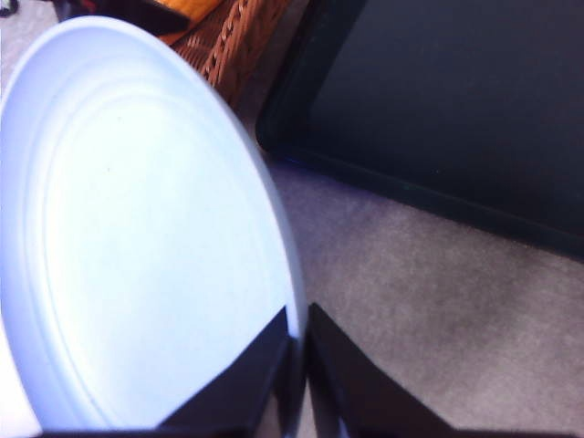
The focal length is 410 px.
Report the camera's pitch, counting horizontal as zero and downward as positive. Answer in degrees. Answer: 59 degrees.
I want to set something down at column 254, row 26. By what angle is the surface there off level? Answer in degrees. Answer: 62 degrees.
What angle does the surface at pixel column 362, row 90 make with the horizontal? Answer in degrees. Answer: 1 degree.
